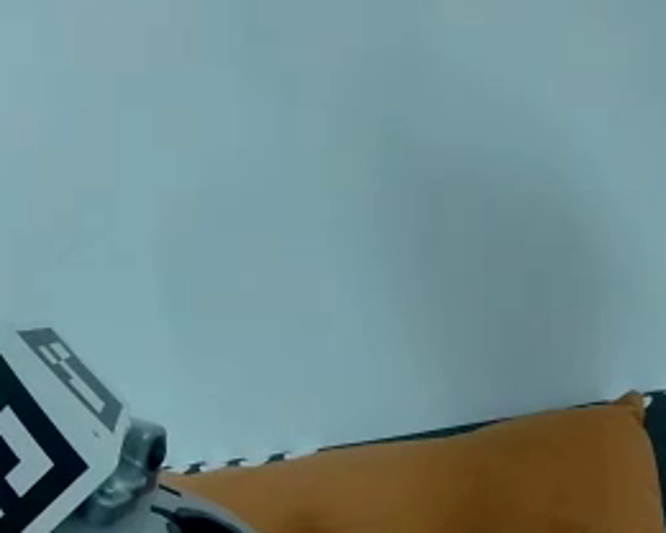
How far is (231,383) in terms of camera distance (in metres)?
0.482

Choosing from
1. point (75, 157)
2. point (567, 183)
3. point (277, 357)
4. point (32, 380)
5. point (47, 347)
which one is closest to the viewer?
point (32, 380)

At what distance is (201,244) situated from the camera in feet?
1.593

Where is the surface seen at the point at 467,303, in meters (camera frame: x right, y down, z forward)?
(0.148, 0.036, 0.425)

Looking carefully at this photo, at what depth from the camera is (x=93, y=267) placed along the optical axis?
52.2cm

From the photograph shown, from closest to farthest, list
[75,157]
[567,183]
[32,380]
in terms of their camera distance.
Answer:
[32,380] → [567,183] → [75,157]

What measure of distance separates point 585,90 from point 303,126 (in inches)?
12.19

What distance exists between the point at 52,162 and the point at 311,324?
477mm

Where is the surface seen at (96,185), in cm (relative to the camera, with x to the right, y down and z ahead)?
(-33.3, -13.3, 51.6)

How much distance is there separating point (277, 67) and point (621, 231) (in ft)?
1.375

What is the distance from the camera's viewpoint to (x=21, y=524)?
0.078m

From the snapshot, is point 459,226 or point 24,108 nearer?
point 459,226

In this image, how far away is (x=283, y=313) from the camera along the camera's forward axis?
46.7 centimetres

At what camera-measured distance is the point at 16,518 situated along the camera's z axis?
78mm

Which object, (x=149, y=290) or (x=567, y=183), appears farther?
(x=149, y=290)

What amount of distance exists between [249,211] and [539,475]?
0.411 m

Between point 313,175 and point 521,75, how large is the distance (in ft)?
0.825

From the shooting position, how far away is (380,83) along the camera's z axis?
441 millimetres

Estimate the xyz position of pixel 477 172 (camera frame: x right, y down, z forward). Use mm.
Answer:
(153, -103, 423)

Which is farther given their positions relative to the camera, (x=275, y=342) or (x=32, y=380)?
(x=275, y=342)

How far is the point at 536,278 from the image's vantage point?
1.348 ft

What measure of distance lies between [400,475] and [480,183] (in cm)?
31.0

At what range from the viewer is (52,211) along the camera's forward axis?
0.535 meters
